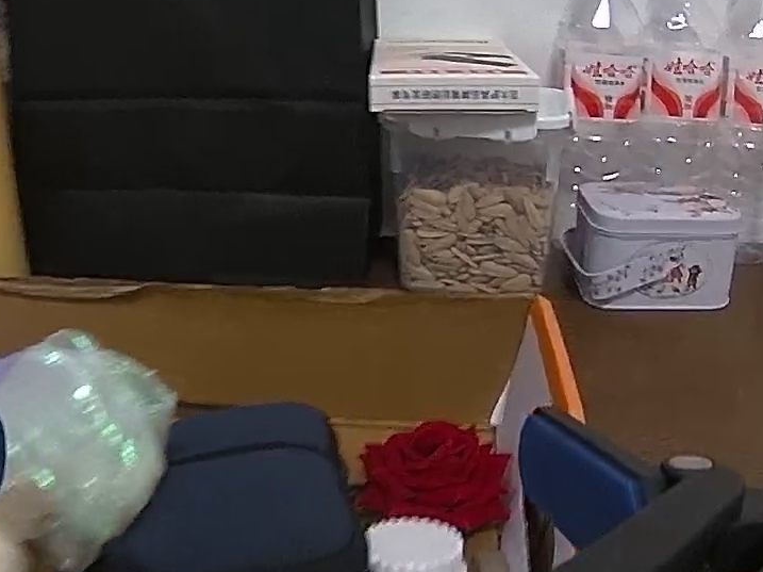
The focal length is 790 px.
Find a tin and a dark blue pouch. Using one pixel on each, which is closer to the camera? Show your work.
Tin: at (654, 245), depth ≈ 44.7 cm
Dark blue pouch: at (243, 501), depth ≈ 21.3 cm
Compare the depths: 21.3 < 44.7
Closer: dark blue pouch
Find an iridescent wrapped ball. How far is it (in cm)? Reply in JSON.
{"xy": [83, 431], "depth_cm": 20.9}
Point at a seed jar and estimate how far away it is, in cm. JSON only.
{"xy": [471, 218], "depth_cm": 47.4}
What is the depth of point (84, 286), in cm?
37.3
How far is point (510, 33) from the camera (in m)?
0.559
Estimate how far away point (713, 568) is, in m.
0.076
